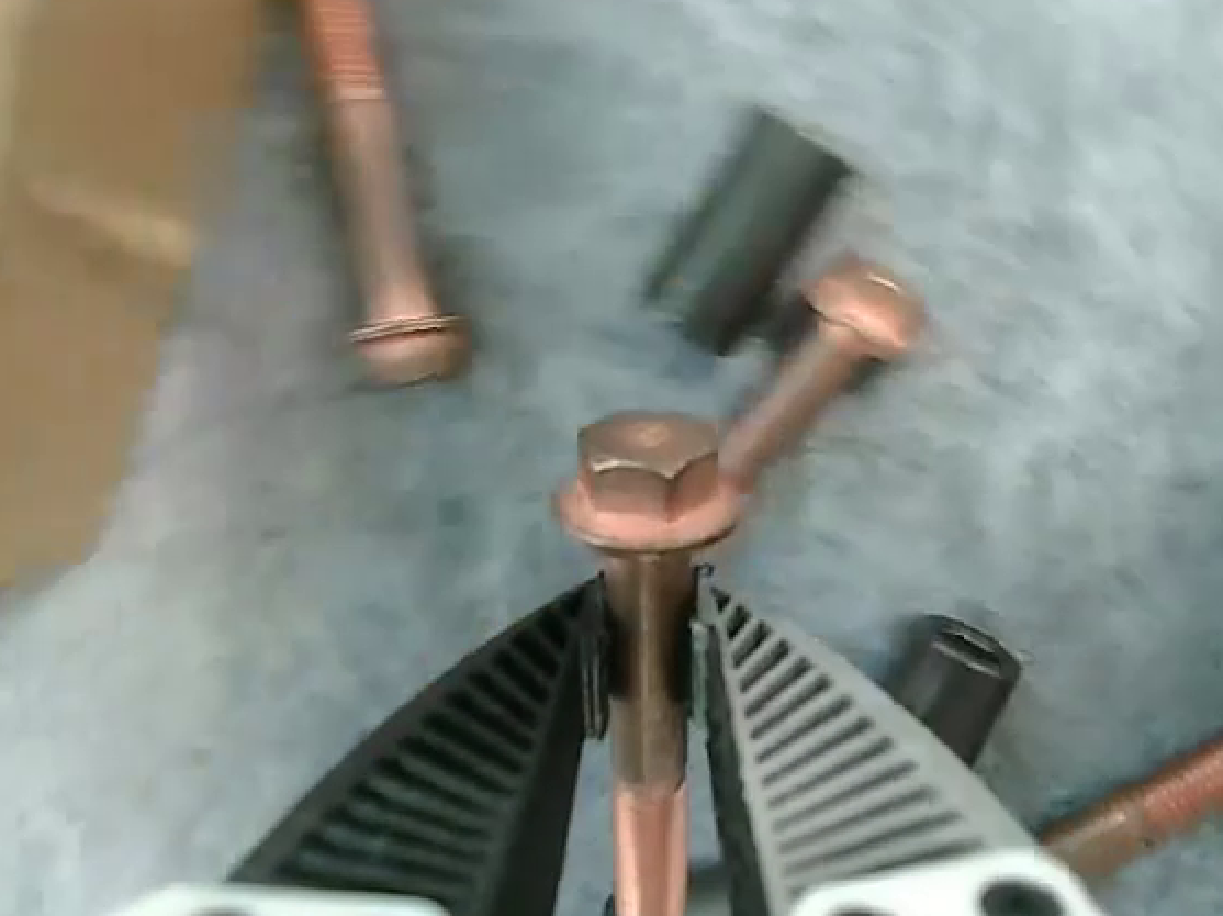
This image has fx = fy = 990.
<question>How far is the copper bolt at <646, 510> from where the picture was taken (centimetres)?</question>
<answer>10.8</answer>
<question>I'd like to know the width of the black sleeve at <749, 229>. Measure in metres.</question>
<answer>0.017</answer>
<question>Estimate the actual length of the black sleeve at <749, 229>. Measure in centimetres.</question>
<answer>3.3</answer>
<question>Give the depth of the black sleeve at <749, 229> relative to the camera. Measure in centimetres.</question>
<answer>14.6</answer>
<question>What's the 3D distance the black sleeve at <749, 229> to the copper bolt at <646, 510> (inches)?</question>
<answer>2.2</answer>
